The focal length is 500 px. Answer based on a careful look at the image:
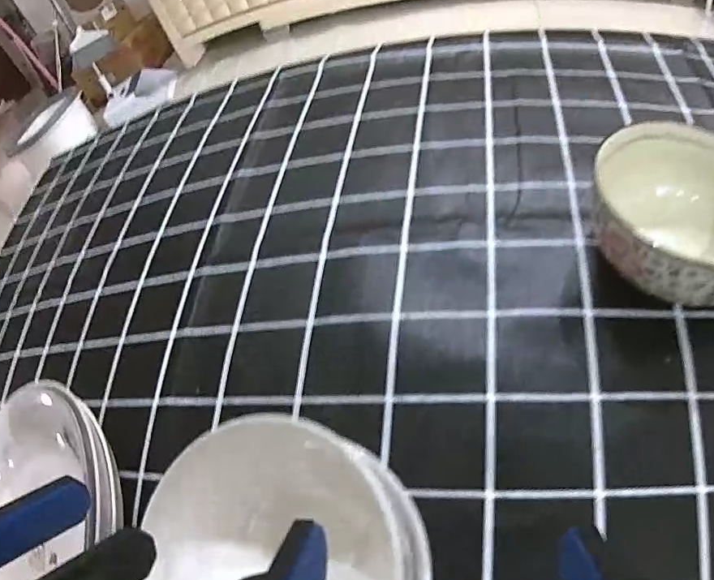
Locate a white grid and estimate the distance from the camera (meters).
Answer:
(524, 371), 0.227 meters

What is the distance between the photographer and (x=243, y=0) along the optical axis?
1.411 m

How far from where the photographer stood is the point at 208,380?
0.929ft

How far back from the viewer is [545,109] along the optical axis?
0.331 m

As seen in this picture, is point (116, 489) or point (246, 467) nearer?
point (246, 467)

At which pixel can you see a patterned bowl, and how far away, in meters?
(690, 213), 0.235 meters

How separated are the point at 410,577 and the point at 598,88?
36.4 cm

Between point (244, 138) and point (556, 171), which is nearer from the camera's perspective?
point (556, 171)

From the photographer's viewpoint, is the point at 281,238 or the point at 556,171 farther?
the point at 281,238

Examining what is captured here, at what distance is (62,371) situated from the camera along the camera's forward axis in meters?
0.337

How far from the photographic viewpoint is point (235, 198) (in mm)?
368

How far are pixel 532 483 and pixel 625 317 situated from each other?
10.0 cm

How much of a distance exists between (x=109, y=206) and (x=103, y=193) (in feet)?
0.113

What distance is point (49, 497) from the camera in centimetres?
13.5

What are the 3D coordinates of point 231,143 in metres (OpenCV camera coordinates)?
(-0.112, -0.131, 0.416)

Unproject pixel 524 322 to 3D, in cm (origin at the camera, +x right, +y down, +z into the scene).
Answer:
(8.5, 1.5, 24.2)

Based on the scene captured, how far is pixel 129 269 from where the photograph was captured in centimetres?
36.8

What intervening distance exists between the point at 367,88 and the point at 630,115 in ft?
0.696

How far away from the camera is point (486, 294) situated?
0.257m
